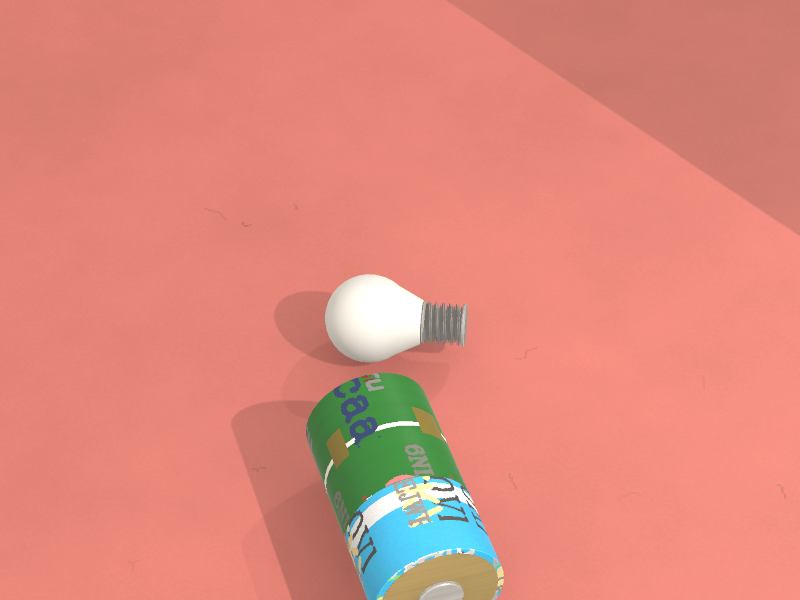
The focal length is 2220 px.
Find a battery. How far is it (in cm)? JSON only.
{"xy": [400, 494], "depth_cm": 53.5}
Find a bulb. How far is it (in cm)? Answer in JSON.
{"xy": [387, 319], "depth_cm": 59.7}
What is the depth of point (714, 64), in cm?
70.5
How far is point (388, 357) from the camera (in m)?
0.605
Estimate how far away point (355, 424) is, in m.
0.553
